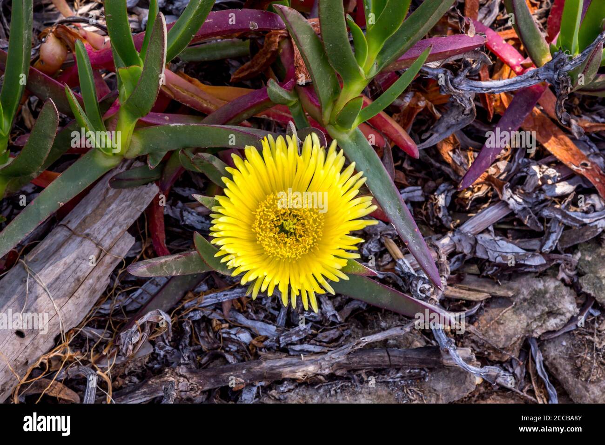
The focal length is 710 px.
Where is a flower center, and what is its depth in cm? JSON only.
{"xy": [286, 229], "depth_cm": 34.8}
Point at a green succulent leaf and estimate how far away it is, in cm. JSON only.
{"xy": [387, 196], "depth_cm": 34.8}
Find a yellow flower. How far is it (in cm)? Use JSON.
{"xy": [290, 218], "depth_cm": 35.0}
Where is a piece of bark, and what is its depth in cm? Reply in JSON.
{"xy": [283, 370], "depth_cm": 39.9}
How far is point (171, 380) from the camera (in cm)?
39.6
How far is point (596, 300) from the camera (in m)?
0.423
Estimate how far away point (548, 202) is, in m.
0.430
